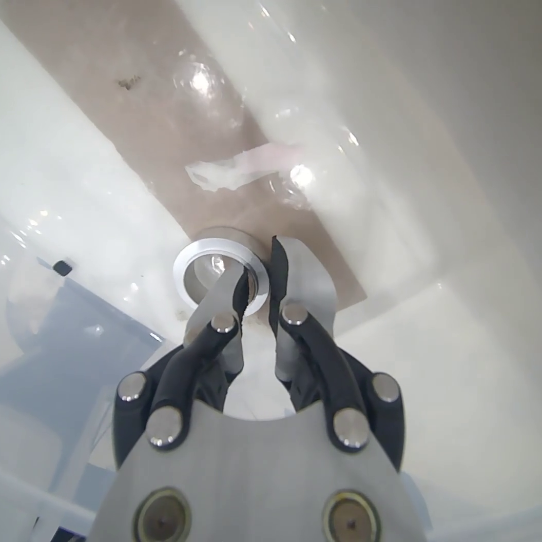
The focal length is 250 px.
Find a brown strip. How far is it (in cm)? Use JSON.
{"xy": [150, 118], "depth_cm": 10.0}
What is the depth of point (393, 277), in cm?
12.9
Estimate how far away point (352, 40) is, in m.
0.082
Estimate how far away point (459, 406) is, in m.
0.183
